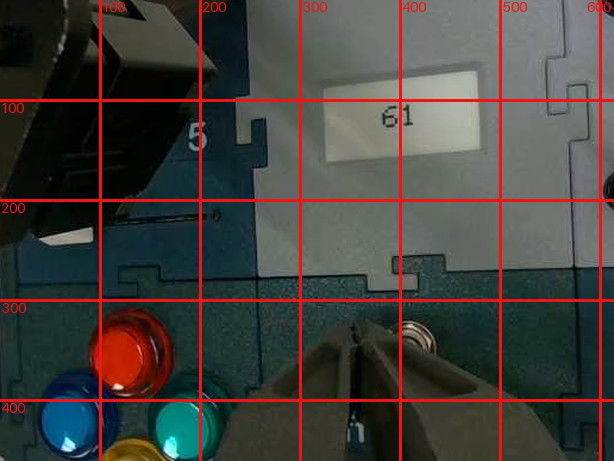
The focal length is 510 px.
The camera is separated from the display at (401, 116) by 0.162 m.
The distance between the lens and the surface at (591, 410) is 0.143 m.
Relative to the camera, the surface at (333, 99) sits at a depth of 0.169 m.
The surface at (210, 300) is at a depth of 0.178 m.
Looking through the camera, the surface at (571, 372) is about 0.145 m away.
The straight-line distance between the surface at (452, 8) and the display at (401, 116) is 0.036 m.
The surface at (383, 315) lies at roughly 0.161 m from the camera.
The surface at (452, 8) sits 0.158 m from the camera.
